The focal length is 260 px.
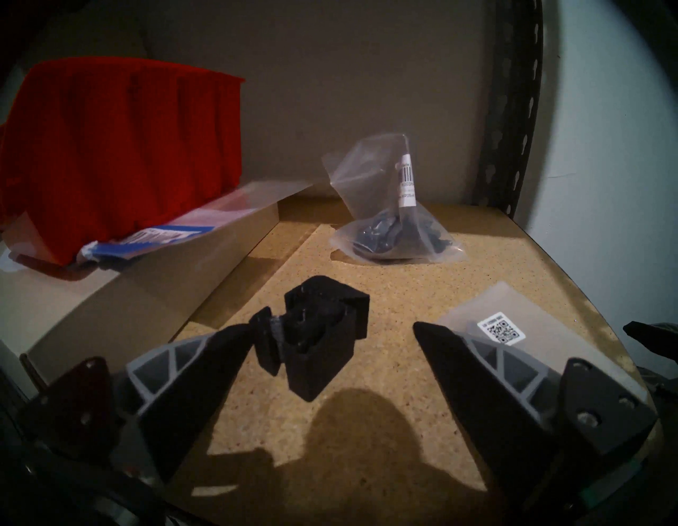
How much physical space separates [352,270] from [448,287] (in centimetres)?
6.1

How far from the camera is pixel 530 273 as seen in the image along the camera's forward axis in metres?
0.166

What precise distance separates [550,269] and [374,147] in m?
0.155

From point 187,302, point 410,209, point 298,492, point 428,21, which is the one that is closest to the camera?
point 298,492

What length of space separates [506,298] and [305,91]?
0.959ft

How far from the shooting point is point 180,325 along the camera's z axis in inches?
4.81

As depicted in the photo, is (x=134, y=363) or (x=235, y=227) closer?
(x=134, y=363)

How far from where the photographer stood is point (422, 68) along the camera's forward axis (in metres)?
0.248

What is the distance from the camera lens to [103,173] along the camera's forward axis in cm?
8.7

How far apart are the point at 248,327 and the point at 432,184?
28.2 cm

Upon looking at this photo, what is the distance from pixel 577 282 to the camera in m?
0.335

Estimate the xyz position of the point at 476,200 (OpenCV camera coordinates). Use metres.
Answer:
(0.166, -0.073, 0.296)

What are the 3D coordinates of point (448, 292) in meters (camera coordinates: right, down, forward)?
(0.067, 0.018, 0.151)

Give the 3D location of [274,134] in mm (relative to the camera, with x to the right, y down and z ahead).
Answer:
(-78, -160, 312)

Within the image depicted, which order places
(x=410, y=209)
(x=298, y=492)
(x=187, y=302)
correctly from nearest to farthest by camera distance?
(x=298, y=492), (x=187, y=302), (x=410, y=209)

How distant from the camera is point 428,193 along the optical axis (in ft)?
1.028

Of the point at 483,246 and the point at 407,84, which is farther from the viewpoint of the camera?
the point at 407,84

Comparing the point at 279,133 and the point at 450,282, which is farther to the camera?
the point at 279,133

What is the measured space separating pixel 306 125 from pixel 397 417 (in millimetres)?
312

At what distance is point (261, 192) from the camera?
6.93 inches

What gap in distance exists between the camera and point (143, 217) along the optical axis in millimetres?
114

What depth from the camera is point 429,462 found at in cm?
7.2

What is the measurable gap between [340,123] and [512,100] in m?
0.188
